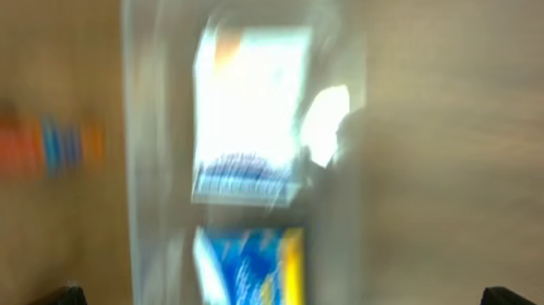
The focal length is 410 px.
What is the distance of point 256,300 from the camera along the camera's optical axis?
28.3cm

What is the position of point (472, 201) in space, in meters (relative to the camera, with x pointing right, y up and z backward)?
(0.144, -0.035, -0.289)

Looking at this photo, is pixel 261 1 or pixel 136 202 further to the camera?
pixel 136 202

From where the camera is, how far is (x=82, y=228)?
35.7 cm

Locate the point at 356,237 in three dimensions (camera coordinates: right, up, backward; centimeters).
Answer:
(6.4, -6.4, -30.8)

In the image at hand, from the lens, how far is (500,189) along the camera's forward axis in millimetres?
285

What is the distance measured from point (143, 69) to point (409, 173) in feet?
0.739

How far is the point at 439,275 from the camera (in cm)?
29.7

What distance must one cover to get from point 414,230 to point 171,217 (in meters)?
0.193

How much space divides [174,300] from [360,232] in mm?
165

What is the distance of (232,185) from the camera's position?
0.326m

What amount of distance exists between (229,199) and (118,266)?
0.118m

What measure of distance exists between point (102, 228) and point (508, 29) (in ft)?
1.149

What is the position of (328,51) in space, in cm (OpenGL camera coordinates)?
(4.2, 7.5, -30.4)

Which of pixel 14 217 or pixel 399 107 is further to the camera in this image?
pixel 14 217

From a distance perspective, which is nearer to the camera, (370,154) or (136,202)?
(370,154)

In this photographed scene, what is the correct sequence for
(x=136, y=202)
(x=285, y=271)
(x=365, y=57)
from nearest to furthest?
1. (x=285, y=271)
2. (x=365, y=57)
3. (x=136, y=202)

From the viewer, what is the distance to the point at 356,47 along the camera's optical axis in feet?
0.985

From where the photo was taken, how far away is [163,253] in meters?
0.342

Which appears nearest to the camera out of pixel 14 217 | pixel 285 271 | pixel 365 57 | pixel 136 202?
pixel 285 271

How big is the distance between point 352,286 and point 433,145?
12.2cm

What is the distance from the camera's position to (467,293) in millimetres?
293

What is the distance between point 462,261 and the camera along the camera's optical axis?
0.961ft
